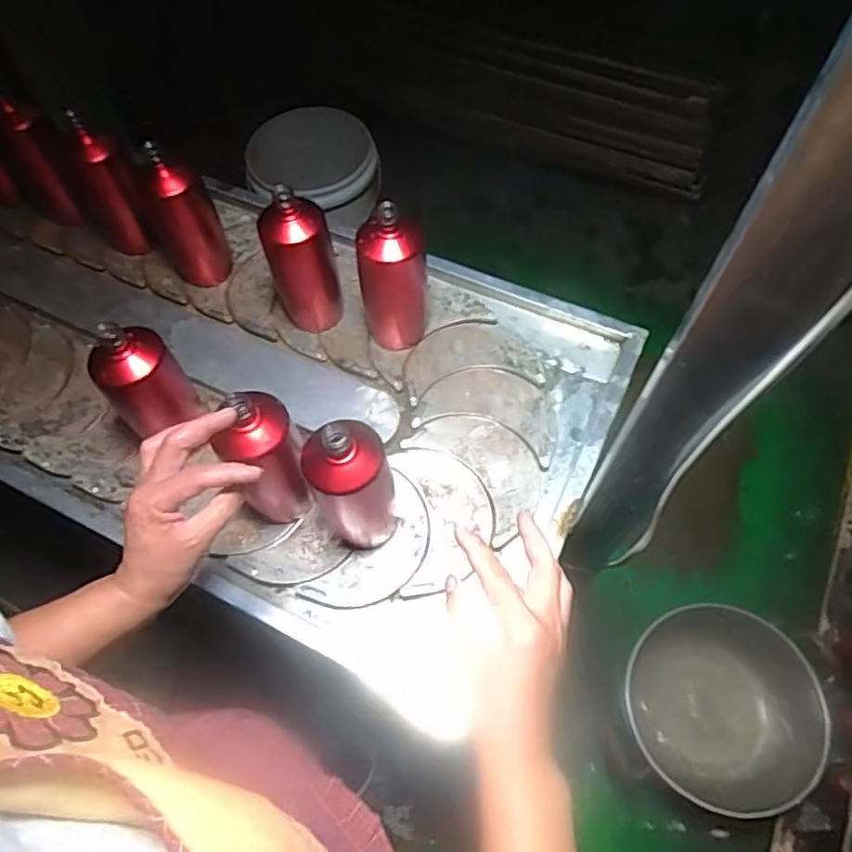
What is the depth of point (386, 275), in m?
0.768
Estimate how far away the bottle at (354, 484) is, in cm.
67.9
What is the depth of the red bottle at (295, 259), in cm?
82.6
